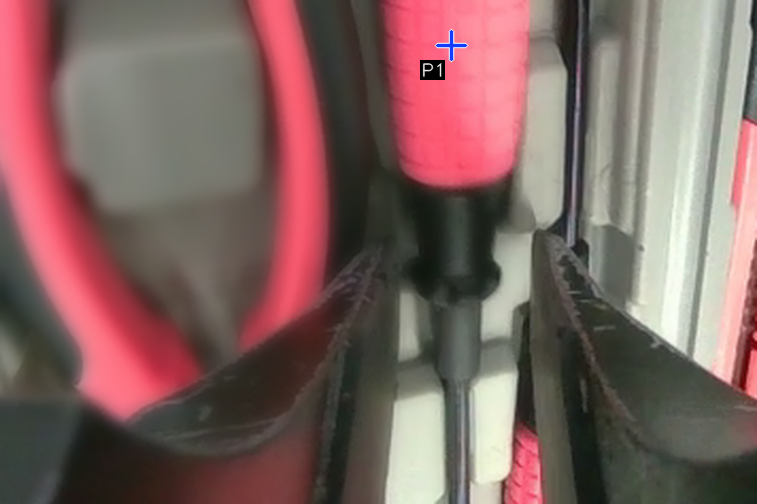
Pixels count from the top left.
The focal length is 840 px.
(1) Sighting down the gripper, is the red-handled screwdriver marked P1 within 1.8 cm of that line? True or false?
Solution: False.
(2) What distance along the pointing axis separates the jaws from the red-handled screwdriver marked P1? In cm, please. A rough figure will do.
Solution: About 1 cm.
